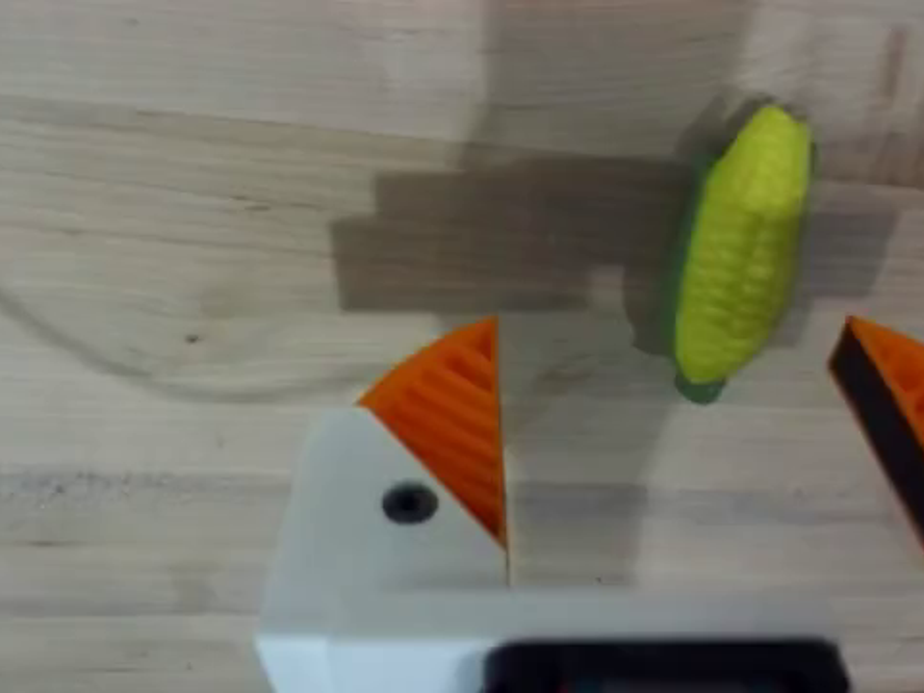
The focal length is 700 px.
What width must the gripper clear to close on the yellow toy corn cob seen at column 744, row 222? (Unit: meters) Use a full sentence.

To fit around the yellow toy corn cob seen at column 744, row 222, the fingers should spread 0.032 meters.

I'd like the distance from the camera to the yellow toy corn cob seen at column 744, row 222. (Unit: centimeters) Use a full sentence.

The yellow toy corn cob seen at column 744, row 222 sits 19.5 centimeters from the camera.

